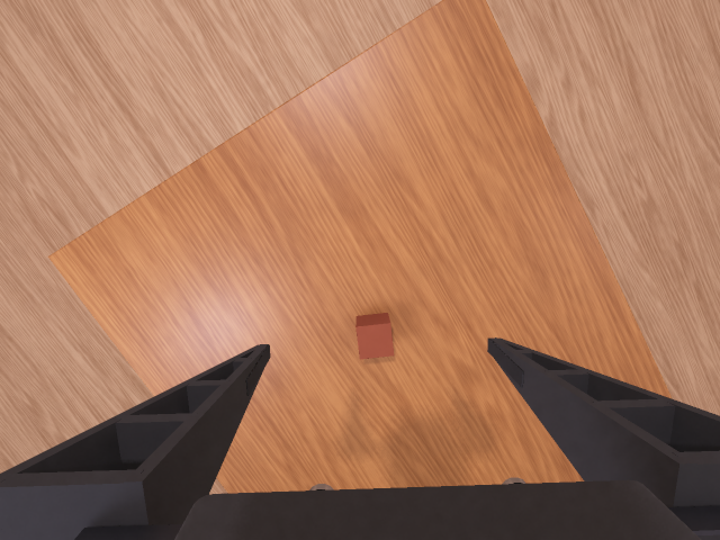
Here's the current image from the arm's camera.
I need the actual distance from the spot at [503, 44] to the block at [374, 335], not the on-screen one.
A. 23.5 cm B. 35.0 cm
B.
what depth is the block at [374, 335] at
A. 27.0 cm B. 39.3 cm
B.
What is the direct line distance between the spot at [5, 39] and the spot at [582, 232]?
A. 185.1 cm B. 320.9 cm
A.
